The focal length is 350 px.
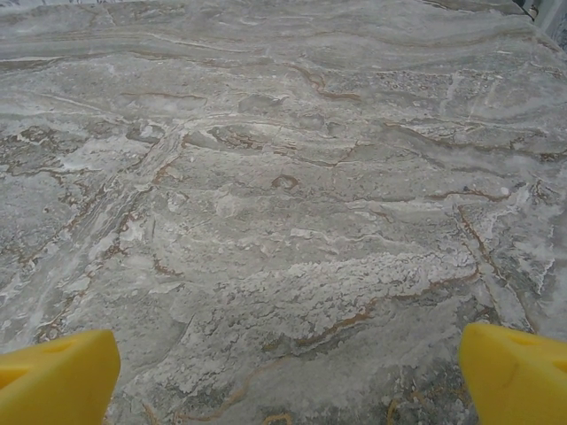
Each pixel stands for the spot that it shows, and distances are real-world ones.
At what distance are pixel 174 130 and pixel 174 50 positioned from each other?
0.108m

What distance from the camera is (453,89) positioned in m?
0.252

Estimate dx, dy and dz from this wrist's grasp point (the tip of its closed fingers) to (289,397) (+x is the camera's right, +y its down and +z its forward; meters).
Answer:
(0.001, 0.037, 0.042)

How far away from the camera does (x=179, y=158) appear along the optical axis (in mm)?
216

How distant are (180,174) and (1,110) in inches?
6.34

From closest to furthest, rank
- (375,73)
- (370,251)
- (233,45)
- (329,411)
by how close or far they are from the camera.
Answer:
(329,411) < (370,251) < (375,73) < (233,45)

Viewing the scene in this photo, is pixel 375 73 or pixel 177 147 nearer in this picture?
pixel 177 147

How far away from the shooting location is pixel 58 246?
0.589 ft

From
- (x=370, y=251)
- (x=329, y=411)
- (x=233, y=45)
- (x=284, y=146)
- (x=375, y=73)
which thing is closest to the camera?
(x=329, y=411)

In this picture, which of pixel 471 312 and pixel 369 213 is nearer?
pixel 471 312

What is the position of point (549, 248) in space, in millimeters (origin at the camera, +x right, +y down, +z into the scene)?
(133, 18, 171)

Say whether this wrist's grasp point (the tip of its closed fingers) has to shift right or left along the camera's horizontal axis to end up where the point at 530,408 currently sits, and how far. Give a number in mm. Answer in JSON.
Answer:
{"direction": "right", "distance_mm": 49}

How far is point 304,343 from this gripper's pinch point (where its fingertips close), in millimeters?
58

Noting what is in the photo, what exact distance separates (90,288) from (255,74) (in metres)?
0.193

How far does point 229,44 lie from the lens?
300 mm

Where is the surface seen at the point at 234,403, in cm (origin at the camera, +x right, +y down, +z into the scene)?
(-2.0, 7.4, 13.4)

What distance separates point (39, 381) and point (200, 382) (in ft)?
0.269

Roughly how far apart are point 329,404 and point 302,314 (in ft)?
0.121

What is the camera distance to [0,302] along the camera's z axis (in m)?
0.162

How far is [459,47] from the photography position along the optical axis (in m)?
0.289

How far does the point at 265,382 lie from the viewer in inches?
5.44

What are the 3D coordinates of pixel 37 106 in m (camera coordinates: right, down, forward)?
(-0.183, -0.079, 0.253)

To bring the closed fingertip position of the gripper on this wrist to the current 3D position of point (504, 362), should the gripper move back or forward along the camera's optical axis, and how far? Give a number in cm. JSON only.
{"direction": "back", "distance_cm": 1.7}

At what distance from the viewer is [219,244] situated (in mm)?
178

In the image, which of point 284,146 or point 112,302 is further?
point 284,146

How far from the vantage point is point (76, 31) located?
0.323 meters

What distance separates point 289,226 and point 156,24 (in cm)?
26.7
